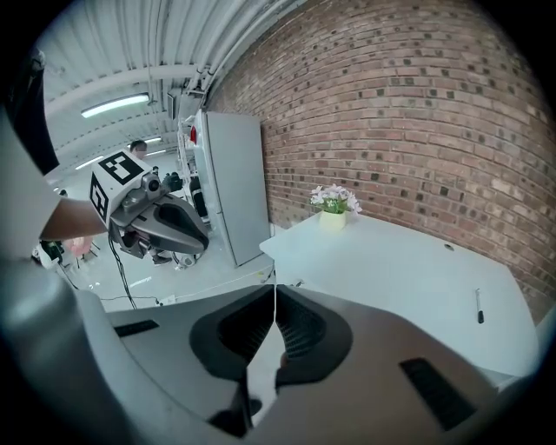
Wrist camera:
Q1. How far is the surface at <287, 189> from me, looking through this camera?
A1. It's 49.0 inches away.

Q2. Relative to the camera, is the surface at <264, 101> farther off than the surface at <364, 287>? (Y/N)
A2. Y.

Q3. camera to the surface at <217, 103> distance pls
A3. Close to 72.7 inches.

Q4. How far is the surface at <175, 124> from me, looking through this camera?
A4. That's 137.0 inches.

